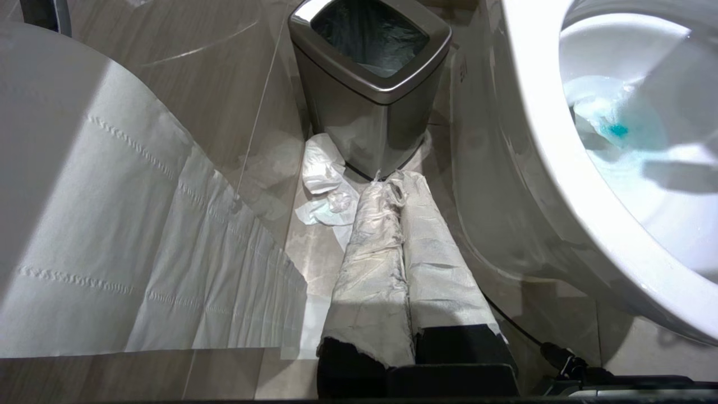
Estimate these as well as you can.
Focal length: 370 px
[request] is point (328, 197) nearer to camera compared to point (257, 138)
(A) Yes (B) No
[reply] (B) No
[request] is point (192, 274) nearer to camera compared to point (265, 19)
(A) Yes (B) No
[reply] (A) Yes
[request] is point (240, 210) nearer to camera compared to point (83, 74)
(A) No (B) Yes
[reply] (A) No
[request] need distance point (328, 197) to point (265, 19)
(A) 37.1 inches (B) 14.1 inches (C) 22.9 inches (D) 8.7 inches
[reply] (B) 14.1 inches
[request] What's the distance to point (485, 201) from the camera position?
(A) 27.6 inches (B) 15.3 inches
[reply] (A) 27.6 inches
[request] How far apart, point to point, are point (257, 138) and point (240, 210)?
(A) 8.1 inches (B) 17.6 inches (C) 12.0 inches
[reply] (C) 12.0 inches
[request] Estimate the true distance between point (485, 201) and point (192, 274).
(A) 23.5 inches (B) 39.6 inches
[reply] (A) 23.5 inches
